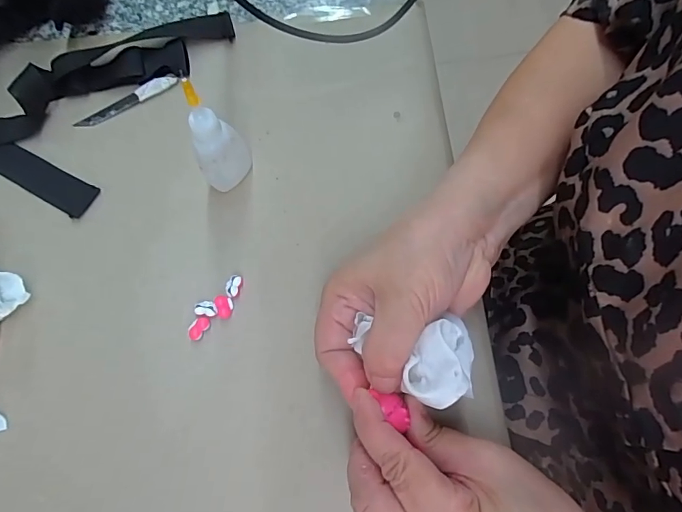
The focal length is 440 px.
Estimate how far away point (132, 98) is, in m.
0.333
